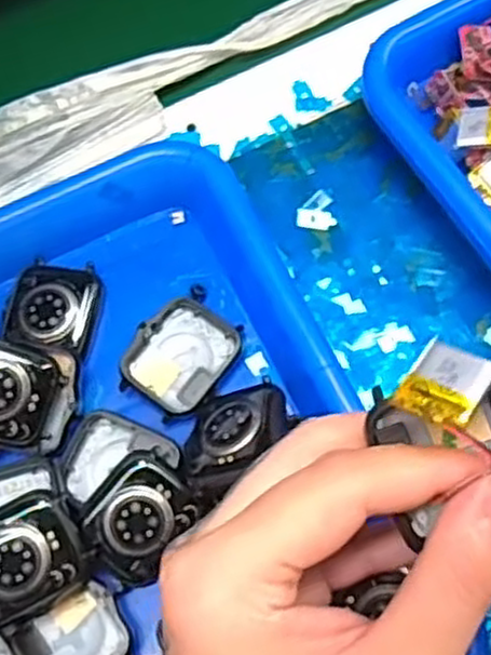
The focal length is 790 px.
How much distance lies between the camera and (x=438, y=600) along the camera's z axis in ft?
0.596

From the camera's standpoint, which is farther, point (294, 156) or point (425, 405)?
point (294, 156)

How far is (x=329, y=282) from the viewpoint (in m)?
0.339

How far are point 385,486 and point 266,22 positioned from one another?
0.915 ft

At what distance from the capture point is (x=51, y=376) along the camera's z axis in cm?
31.7

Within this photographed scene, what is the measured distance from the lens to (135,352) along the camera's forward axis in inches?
12.81

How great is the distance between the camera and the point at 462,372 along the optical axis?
0.192m

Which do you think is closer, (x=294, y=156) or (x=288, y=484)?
(x=288, y=484)

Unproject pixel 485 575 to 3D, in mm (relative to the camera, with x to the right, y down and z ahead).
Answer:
(56, 57, 181)

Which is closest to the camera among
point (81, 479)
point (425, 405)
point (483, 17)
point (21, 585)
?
point (425, 405)

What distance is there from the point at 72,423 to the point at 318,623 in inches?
6.19

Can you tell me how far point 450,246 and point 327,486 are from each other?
18.2cm

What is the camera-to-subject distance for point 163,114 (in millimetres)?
373

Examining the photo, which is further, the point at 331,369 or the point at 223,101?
the point at 223,101

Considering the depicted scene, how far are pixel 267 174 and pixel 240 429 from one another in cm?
12.8

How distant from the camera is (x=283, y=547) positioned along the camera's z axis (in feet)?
0.599

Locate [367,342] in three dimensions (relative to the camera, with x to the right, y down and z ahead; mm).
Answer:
(51, 6, 329)

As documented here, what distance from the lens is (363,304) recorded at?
0.335 meters

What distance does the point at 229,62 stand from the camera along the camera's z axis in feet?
1.266

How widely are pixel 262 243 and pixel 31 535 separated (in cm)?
13.9

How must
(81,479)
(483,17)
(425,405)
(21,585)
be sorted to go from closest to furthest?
(425,405) → (21,585) → (81,479) → (483,17)

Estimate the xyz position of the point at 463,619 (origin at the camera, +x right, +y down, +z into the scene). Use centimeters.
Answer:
(5.0, 6.7, 17.9)

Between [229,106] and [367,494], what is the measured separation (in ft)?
0.789
